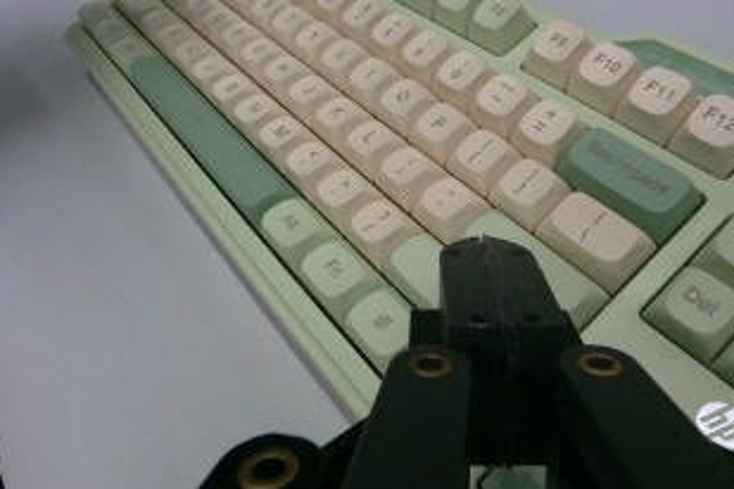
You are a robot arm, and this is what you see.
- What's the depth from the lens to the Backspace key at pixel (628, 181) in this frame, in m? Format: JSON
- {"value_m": 0.137}
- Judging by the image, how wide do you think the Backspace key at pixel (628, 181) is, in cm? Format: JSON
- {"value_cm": 1.7}
